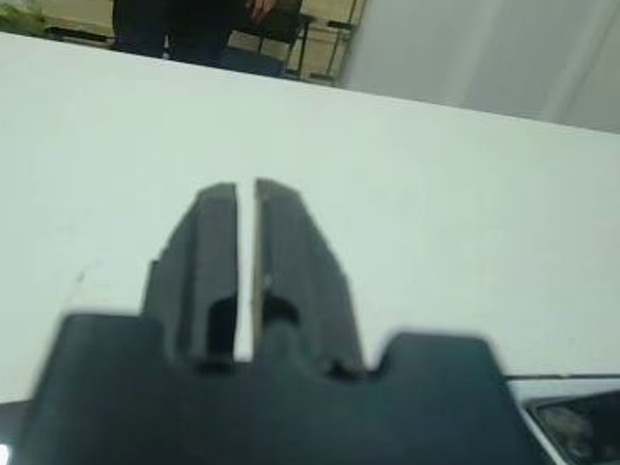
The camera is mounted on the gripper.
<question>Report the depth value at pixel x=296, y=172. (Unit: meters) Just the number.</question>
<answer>0.413</answer>
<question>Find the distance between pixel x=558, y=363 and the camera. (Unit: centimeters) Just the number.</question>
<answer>26.3</answer>
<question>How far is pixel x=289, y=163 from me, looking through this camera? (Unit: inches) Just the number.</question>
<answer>16.8</answer>
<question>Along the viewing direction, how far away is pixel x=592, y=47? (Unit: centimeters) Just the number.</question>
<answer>250.5</answer>
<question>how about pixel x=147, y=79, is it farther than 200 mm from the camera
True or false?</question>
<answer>True.</answer>
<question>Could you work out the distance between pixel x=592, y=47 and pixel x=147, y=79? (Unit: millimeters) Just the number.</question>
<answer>2548</answer>
